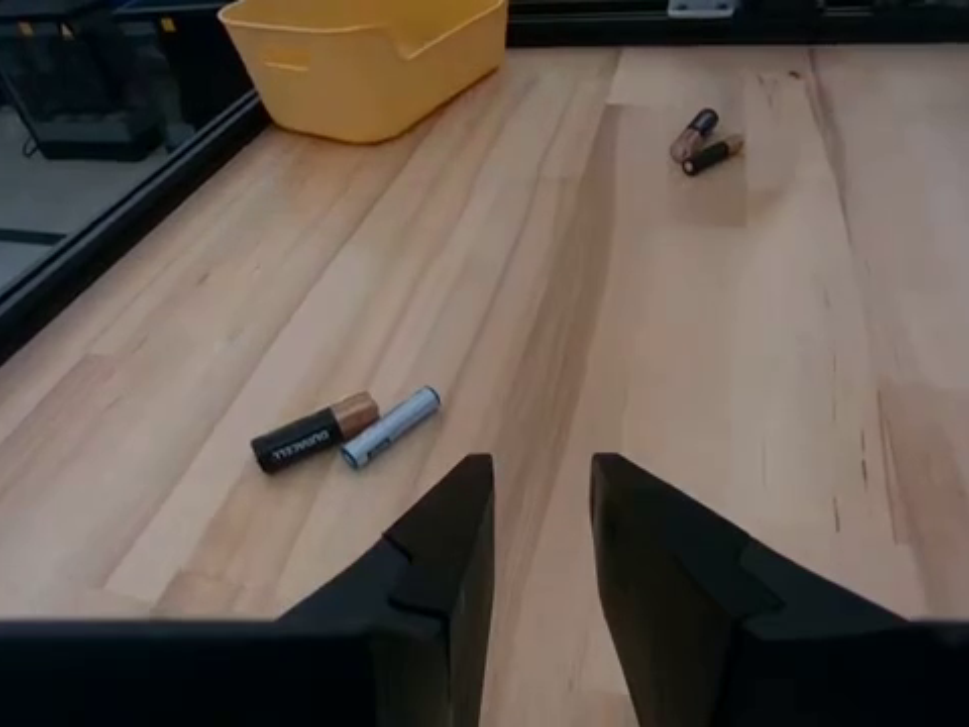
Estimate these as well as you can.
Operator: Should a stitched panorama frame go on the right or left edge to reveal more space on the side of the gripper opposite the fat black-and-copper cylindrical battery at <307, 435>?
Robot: right
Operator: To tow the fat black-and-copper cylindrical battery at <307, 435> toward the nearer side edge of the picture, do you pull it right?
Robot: no
